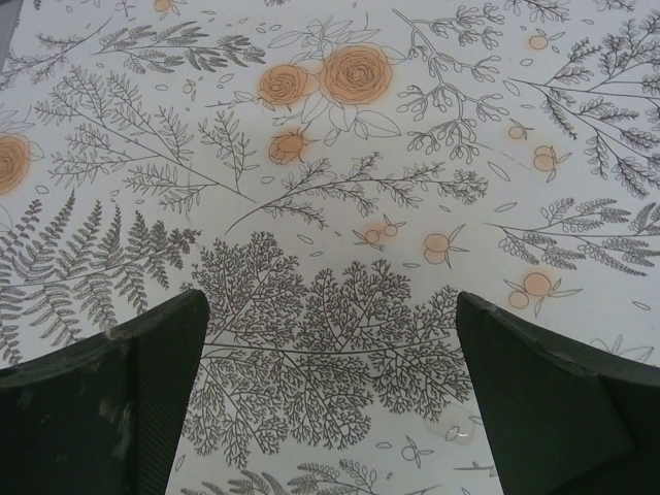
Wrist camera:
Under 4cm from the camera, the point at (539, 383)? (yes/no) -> No
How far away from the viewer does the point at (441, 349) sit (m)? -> Roughly 0.180m.
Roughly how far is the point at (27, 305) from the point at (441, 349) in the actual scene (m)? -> I get 0.215m.
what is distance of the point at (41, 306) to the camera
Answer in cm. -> Close to 21.3cm.
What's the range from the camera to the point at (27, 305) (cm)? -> 21.4cm or so.
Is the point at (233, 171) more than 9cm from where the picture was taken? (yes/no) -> Yes
